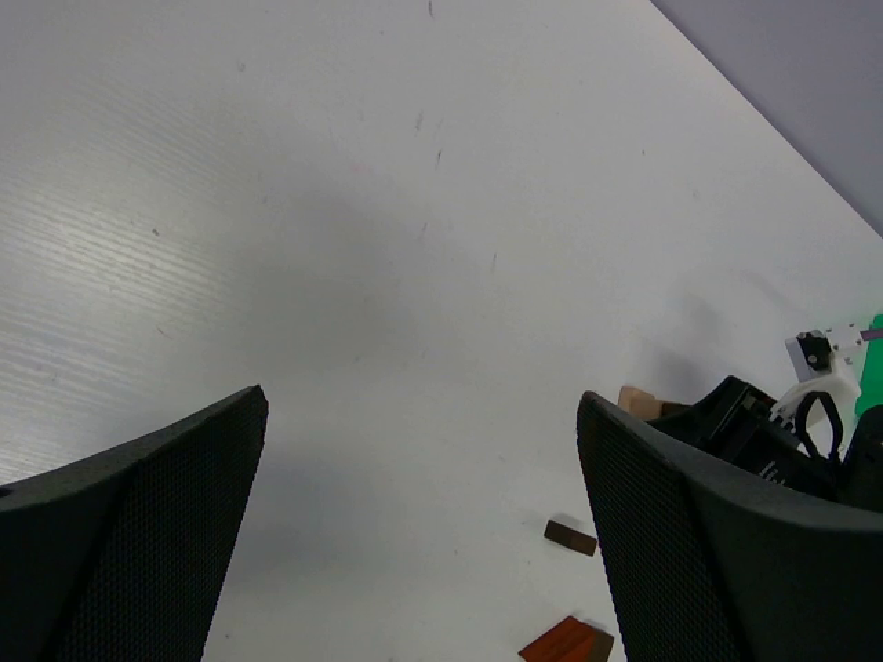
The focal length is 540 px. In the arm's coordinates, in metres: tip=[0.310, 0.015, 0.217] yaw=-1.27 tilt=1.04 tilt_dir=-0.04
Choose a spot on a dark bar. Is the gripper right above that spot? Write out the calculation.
Dark bar: pixel (570, 537)
Spot straight below the gripper: (262, 383)
Offset right in the image ≈ 0.254 m
Offset up in the image ≈ -0.128 m
Image right, in the arm's axes = (cos(yaw), sin(yaw)) = (cos(-1.27), sin(-1.27)) = (0.296, -0.955)
Image up, in the arm's axes = (-sin(yaw), cos(yaw)) = (0.955, 0.296)
Move = offset right × image right + offset up × image up = 0.254 × (0.296, -0.955) + (-0.128) × (0.955, 0.296) = (-0.047, -0.280) m
New position = tip + move = (0.310, 0.015) + (-0.047, -0.280) = (0.263, -0.265) m
Distance to move = √((-0.047)² + (-0.280)²) = 0.284 m
Lined up (within 0.02 m)? 0.284 ≥ 0.02, so no
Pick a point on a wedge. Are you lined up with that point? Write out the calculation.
Wedge: pixel (566, 642)
Spot straight below the gripper: (262, 383)
Offset right in the image ≈ 0.238 m
Offset up in the image ≈ -0.205 m
Image right, in the arm's axes = (cos(yaw), sin(yaw)) = (cos(-1.27), sin(-1.27)) = (0.296, -0.955)
Image up, in the arm's axes = (-sin(yaw), cos(yaw)) = (0.955, 0.296)
Move = offset right × image right + offset up × image up = 0.238 × (0.296, -0.955) + (-0.205) × (0.955, 0.296) = (-0.125, -0.288) m
New position = tip + move = (0.310, 0.015) + (-0.125, -0.288) = (0.185, -0.273) m
Distance to move = √((-0.125)² + (-0.288)²) = 0.314 m
Lined up (within 0.02 m)? 0.314 ≥ 0.02, so no
